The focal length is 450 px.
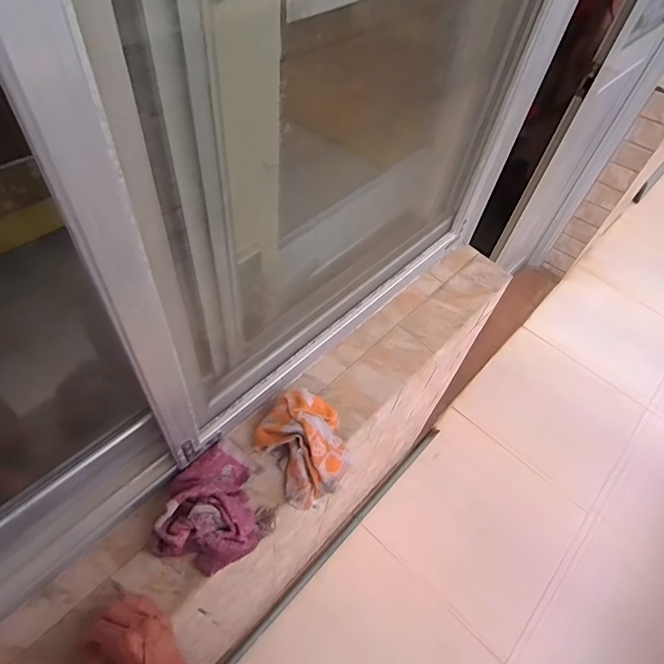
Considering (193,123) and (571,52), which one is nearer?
(193,123)

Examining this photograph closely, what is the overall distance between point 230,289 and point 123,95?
0.909ft

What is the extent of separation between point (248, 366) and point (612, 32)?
1.34 meters

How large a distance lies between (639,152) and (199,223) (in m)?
2.20

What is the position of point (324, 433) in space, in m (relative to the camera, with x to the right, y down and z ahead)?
(-0.012, 0.151, 0.662)

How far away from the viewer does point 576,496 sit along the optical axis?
68.26 inches

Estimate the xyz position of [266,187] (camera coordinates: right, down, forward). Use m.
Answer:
(-0.081, -0.176, 0.550)

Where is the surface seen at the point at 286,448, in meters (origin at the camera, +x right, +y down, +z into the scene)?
(-0.069, 0.177, 0.673)

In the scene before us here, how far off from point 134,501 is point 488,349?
1.87 metres

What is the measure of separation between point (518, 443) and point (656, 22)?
62.99 inches

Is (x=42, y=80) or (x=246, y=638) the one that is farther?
(x=246, y=638)

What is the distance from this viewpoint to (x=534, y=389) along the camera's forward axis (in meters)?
2.16

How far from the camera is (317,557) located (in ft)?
4.57

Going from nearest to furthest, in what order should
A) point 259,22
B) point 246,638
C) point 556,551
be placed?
point 259,22 < point 246,638 < point 556,551

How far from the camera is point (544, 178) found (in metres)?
1.57

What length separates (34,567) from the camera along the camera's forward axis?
0.52 meters

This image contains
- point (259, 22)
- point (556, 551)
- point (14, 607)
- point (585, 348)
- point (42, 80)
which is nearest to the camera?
point (42, 80)

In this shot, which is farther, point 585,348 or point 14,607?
point 585,348

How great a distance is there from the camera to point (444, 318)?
90.2 cm

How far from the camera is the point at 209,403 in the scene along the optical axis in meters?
0.59

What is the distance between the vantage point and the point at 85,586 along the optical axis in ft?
1.78

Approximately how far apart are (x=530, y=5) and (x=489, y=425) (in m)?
1.81

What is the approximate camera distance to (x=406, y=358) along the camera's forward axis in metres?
0.82
